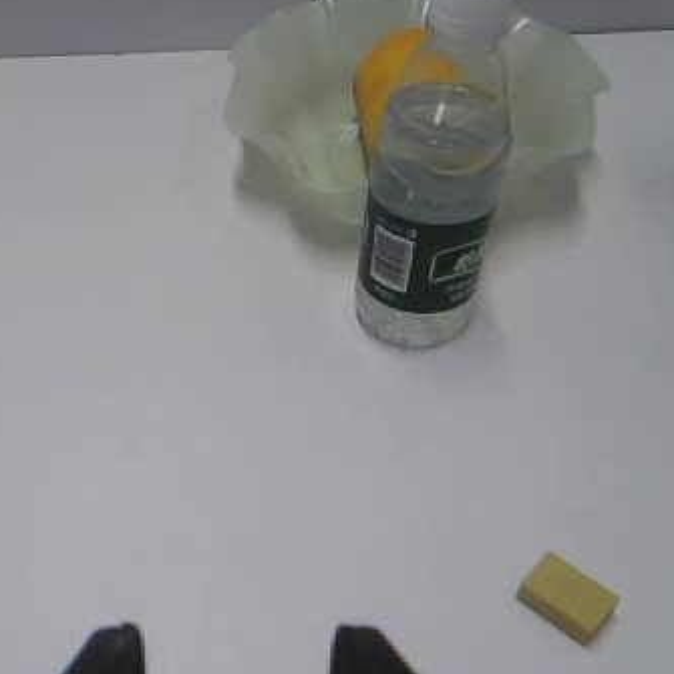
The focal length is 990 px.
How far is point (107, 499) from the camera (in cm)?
43.6
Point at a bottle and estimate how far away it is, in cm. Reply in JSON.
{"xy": [445, 125], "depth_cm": 41.1}
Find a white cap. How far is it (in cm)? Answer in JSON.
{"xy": [467, 17], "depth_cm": 38.1}
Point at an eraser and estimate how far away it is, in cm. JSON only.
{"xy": [558, 590], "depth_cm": 38.8}
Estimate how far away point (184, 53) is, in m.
0.686
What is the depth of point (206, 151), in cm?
60.8
